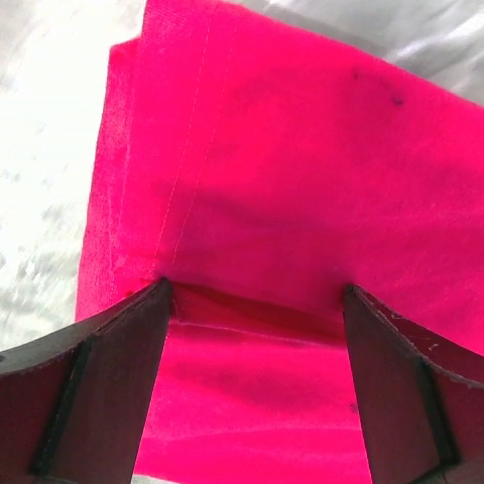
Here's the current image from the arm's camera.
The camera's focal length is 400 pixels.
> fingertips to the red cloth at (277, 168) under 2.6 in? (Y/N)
Y
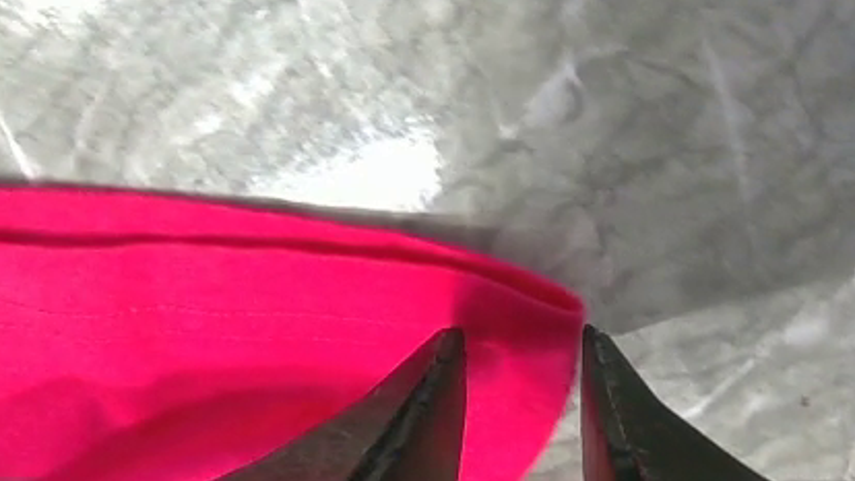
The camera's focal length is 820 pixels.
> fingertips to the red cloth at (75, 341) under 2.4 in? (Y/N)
N
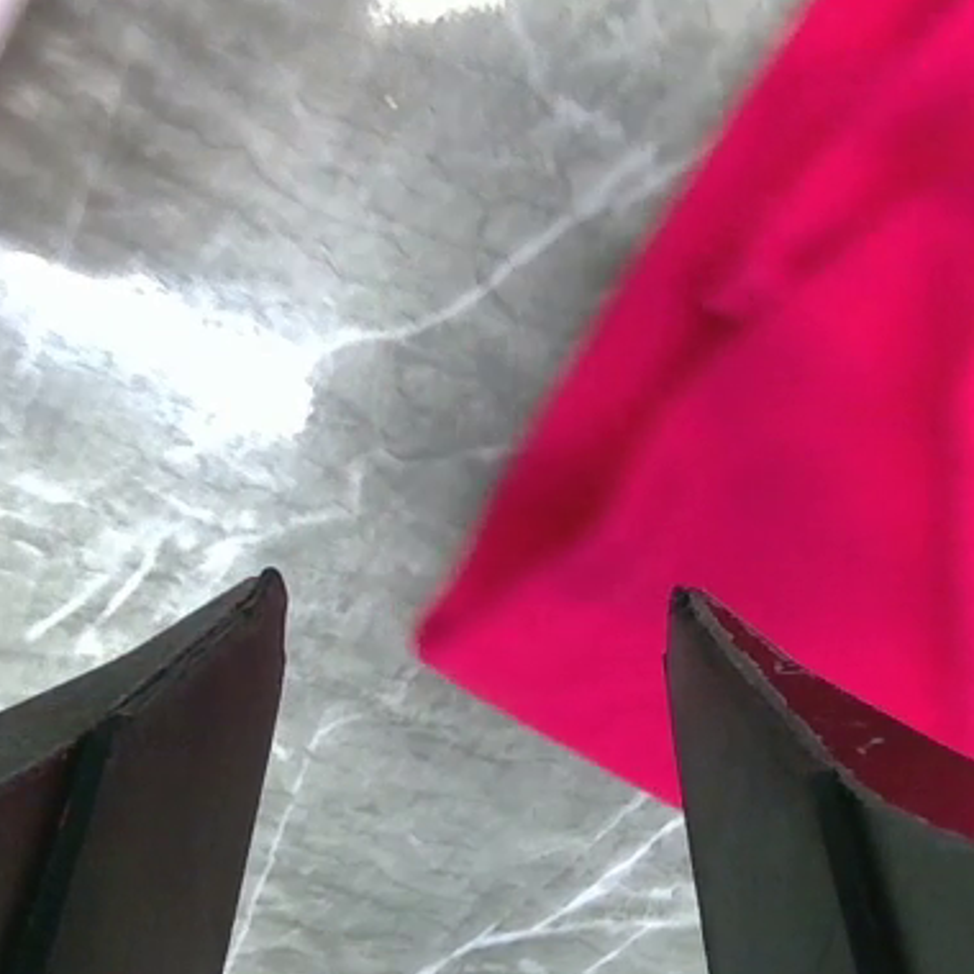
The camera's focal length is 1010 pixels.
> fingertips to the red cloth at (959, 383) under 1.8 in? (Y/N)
N
